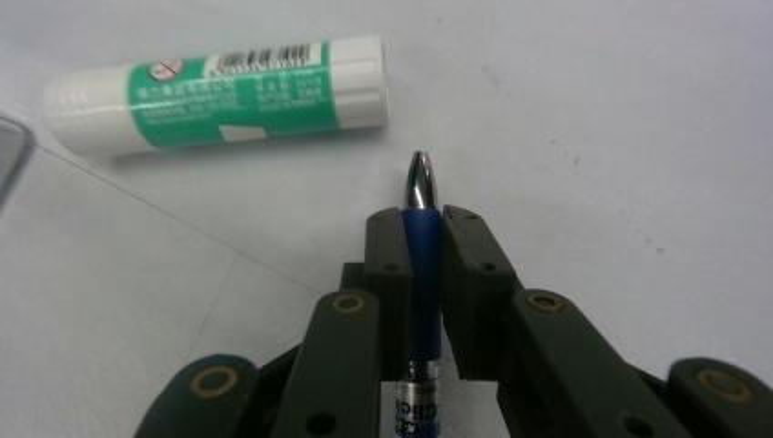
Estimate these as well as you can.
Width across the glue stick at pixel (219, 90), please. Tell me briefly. About 2.4 centimeters.
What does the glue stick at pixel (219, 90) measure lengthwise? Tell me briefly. Roughly 9.7 centimeters.
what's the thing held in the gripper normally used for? It's a pen, used for writing or drawing on paper.
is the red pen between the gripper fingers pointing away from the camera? It points away, but it's blue, not red.
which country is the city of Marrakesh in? Morocco
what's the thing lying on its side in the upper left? It's a white glue stick with a green label.
